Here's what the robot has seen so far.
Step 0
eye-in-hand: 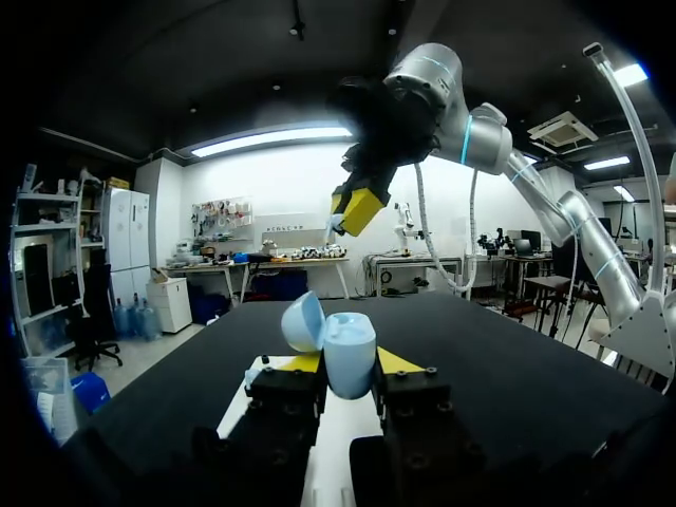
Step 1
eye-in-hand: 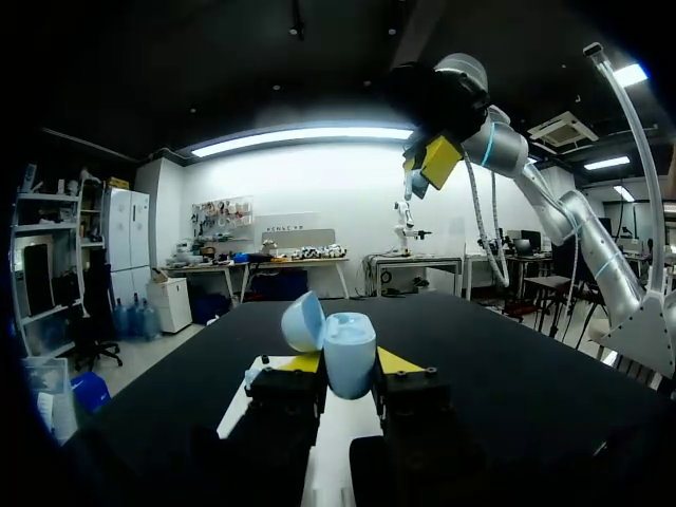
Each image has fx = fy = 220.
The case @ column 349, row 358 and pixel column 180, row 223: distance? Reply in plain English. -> My estimate is 4.1 m.
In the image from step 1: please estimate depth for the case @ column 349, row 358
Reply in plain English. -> Its depth is about 0.1 m.
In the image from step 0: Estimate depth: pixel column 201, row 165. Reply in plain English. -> Maybe 2.9 m.
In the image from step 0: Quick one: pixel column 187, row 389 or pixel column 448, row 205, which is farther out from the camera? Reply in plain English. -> pixel column 448, row 205
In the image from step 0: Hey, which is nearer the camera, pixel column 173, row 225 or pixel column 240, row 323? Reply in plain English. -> I'd say pixel column 240, row 323.
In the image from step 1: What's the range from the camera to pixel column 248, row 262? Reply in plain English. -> Approximately 2.4 m.
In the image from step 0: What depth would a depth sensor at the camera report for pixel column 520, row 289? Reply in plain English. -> Maybe 2.7 m.
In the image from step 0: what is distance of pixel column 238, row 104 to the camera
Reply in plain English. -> 2.2 m.
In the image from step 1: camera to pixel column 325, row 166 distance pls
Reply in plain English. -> Approximately 3.0 m.
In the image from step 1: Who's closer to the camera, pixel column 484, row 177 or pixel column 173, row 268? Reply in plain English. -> Pixel column 173, row 268 is closer.
